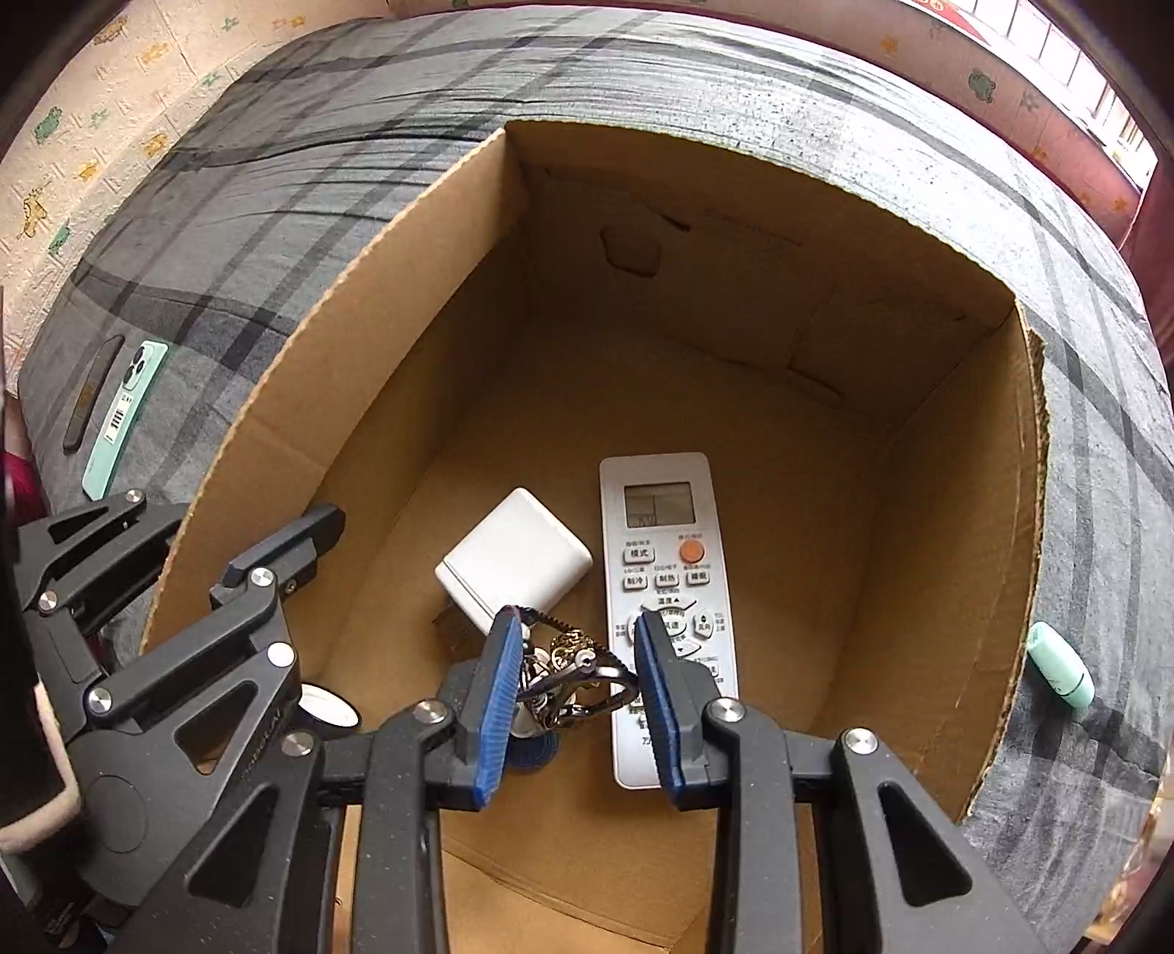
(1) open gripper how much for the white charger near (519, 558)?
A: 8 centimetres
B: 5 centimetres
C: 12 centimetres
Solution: B
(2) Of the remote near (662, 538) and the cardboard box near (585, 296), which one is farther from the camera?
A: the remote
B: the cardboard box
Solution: B
